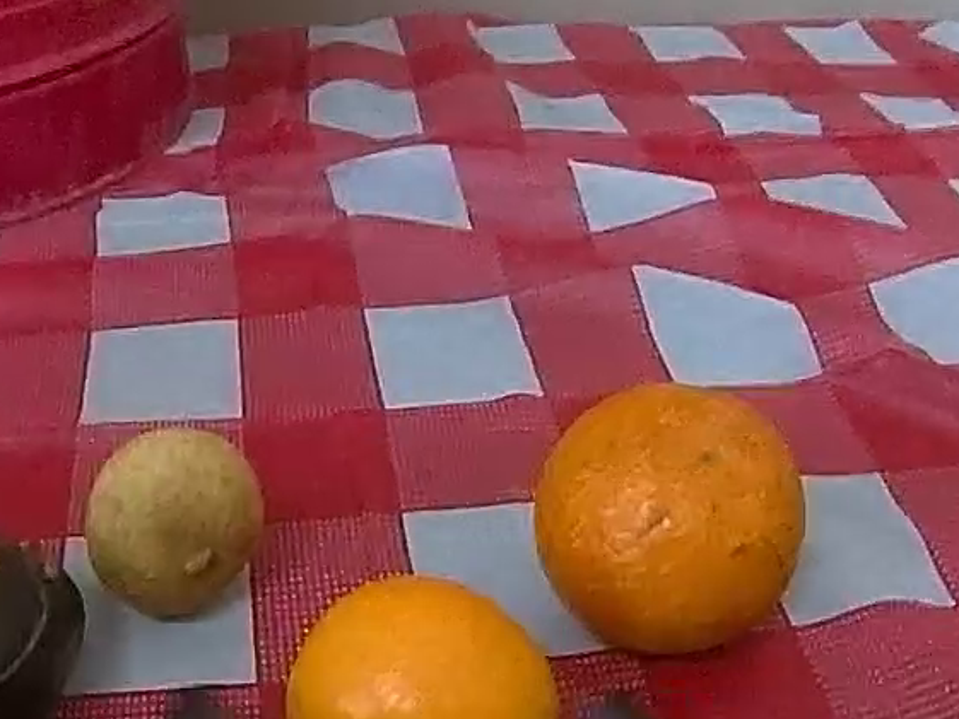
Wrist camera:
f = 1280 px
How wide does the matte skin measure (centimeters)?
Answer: 2.6 centimetres
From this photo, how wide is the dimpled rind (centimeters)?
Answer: 3.8 centimetres
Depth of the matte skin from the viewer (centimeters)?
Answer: 17.8 centimetres
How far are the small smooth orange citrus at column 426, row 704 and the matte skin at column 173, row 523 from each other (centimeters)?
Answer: 5.3 centimetres
